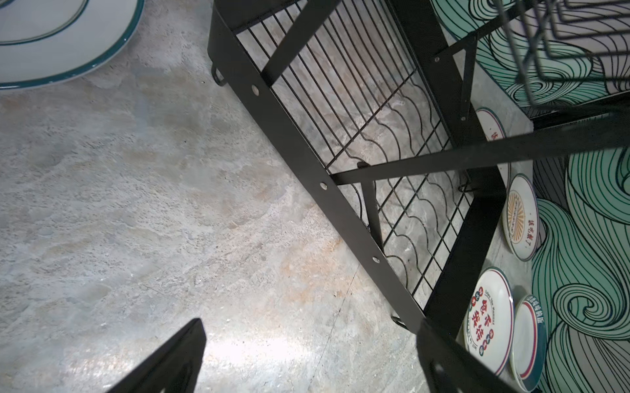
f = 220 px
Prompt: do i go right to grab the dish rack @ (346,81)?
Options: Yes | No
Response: Yes

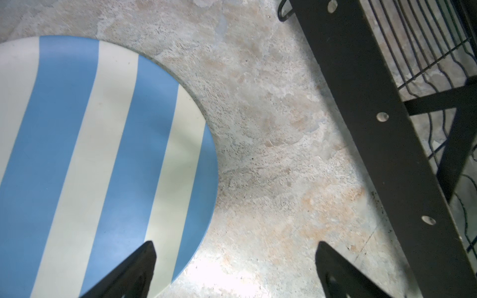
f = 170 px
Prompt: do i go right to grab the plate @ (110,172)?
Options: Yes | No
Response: No

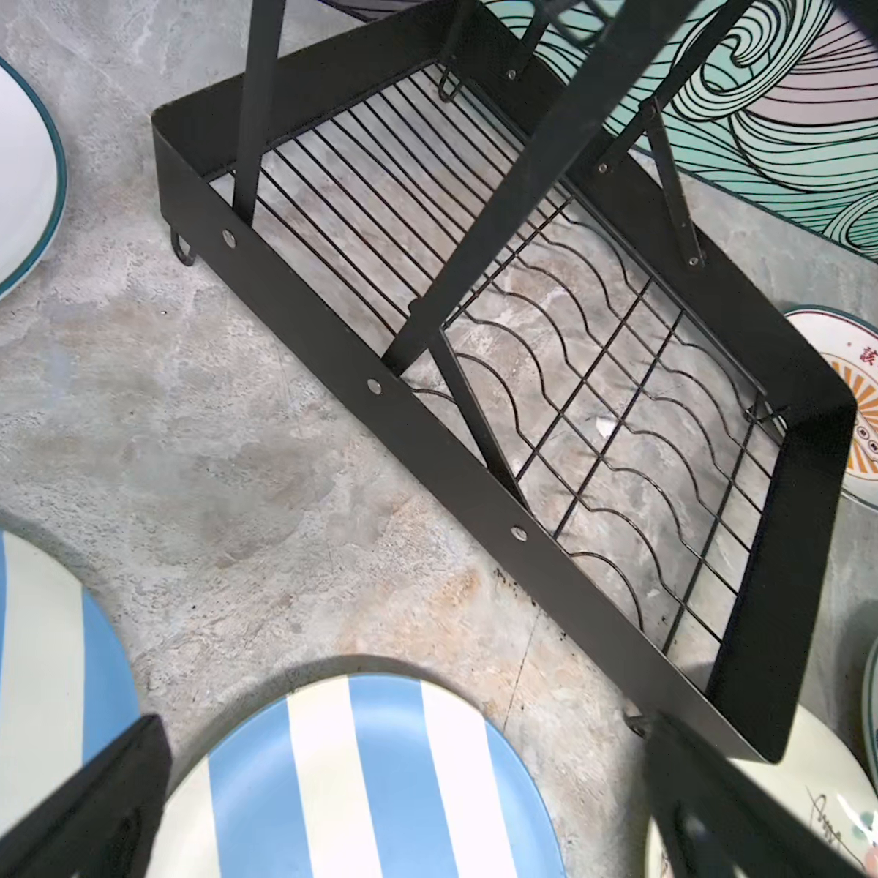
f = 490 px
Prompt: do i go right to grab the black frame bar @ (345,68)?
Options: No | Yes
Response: No

